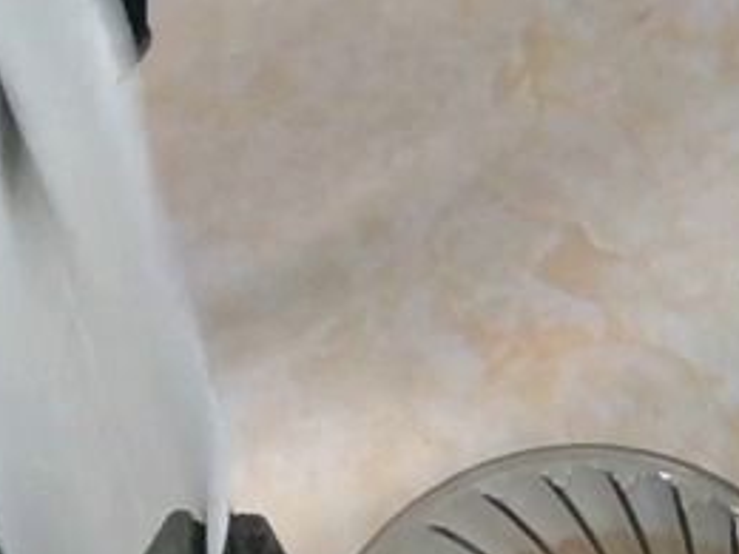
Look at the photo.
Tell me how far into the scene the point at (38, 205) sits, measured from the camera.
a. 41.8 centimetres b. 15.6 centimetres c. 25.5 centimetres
b.
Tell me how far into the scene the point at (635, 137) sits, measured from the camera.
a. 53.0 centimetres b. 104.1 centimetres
a.
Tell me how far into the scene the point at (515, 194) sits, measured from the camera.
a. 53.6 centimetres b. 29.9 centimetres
a.
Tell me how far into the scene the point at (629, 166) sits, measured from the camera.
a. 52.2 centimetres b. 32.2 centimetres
a.
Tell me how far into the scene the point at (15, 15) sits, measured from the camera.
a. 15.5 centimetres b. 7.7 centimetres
a.
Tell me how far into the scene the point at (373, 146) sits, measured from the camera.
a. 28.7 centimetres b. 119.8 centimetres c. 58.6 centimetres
c.
